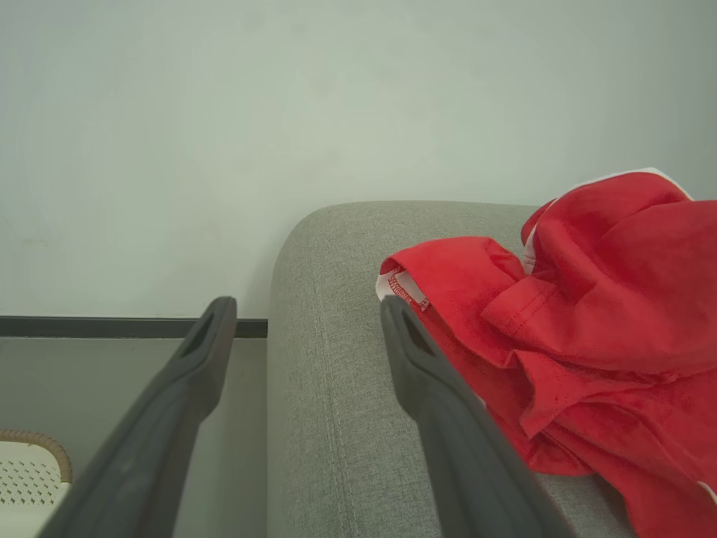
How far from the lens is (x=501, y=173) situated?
53.7 cm

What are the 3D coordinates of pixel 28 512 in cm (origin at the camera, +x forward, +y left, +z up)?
(38.0, 40.3, -29.7)

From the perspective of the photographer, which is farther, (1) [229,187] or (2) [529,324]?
(1) [229,187]

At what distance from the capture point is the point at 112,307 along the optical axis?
1.932 ft

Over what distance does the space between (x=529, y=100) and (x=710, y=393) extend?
0.412 metres

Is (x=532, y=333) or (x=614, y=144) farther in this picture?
(x=614, y=144)

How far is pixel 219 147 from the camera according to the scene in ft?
1.522

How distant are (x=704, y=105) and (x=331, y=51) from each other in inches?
19.40

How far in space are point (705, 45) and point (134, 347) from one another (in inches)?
36.10

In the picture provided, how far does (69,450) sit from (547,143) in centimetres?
77.6

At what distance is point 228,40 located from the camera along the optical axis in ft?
1.311

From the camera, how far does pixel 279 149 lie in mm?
477

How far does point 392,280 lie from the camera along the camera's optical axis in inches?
9.12

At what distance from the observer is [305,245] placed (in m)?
0.394

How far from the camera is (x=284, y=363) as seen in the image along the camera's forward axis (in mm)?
304

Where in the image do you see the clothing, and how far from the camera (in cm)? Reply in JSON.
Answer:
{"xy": [606, 322], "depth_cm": 17.3}

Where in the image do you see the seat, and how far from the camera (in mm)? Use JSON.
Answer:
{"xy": [331, 373], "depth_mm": 255}

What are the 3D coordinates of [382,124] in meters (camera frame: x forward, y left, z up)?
(0.477, -0.028, 0.178)

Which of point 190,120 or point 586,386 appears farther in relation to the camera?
point 190,120
